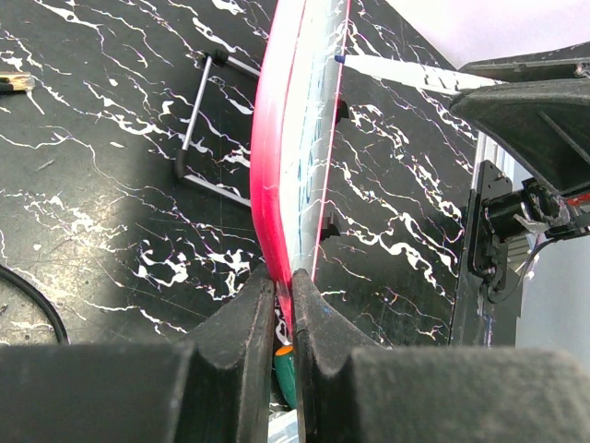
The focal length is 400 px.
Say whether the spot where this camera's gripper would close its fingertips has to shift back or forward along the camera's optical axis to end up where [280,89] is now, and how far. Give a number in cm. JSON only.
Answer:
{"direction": "back", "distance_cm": 6.6}

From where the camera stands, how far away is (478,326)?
505 mm

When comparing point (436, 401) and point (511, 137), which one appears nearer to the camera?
point (436, 401)

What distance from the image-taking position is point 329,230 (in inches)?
15.95

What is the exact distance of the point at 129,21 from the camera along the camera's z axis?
0.361 m

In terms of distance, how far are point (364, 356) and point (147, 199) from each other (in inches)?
12.56

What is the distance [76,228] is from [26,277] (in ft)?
0.154

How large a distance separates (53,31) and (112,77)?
56mm

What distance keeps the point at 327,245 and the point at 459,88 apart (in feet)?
0.811

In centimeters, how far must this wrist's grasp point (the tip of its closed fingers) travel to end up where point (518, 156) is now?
14.1

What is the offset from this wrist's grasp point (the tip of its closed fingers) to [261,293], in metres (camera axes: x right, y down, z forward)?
(-0.004, 0.000, -0.040)

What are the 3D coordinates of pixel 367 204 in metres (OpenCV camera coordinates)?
(0.083, -0.019, 0.461)

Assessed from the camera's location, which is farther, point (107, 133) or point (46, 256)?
point (107, 133)

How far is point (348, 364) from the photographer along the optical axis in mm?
34

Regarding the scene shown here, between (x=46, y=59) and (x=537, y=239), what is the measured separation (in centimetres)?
68.3

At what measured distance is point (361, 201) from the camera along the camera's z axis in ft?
1.500

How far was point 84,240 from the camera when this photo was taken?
0.953 ft

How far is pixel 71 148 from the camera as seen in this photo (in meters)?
0.304

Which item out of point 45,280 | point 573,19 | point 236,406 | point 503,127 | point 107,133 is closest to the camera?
point 236,406

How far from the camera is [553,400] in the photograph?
3.1 cm

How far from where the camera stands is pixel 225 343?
2.95 inches

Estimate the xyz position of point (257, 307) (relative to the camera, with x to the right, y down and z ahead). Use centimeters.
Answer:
(-0.9, 2.1, 9.8)

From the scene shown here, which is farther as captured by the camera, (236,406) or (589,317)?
(589,317)

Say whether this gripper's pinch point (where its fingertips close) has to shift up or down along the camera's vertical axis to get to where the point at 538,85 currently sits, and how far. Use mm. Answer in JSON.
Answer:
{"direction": "up", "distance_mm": 78}

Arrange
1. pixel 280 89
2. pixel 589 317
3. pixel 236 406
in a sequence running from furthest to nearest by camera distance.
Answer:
1. pixel 589 317
2. pixel 280 89
3. pixel 236 406

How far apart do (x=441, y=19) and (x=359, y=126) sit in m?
0.293

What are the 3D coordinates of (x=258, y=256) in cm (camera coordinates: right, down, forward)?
(-3.3, 3.2, 36.4)
